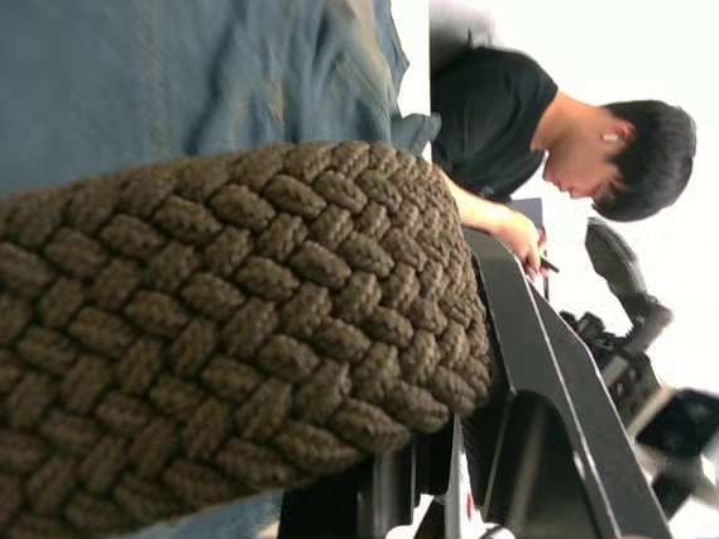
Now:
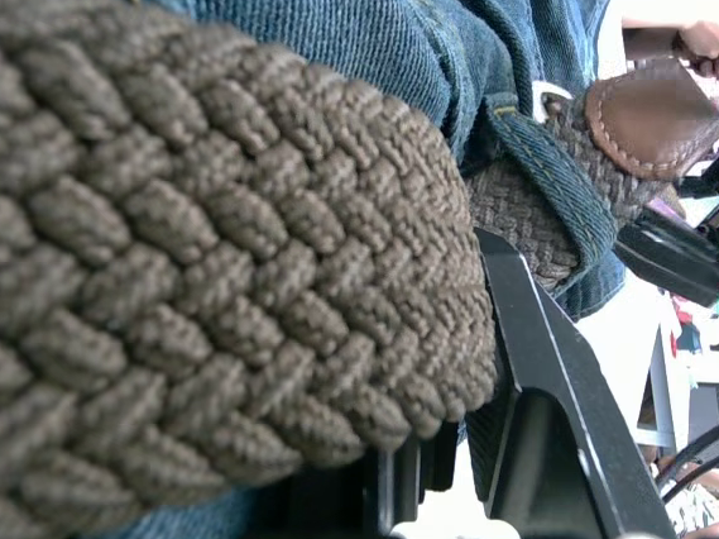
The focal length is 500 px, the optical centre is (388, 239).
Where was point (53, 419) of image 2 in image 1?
out of view
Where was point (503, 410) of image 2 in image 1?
on the gripper
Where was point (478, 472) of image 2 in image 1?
on the gripper
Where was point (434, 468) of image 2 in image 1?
on the gripper
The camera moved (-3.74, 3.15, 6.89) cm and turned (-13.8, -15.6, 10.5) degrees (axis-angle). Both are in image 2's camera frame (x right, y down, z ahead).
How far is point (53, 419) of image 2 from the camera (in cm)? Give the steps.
Match in image 1: out of view, so can't triangulate
Depth by eye ≈ 3.9 cm
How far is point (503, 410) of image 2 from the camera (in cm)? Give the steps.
Match in image 1: it moves with the camera, so can't triangulate
Depth by eye ≈ 6.0 cm
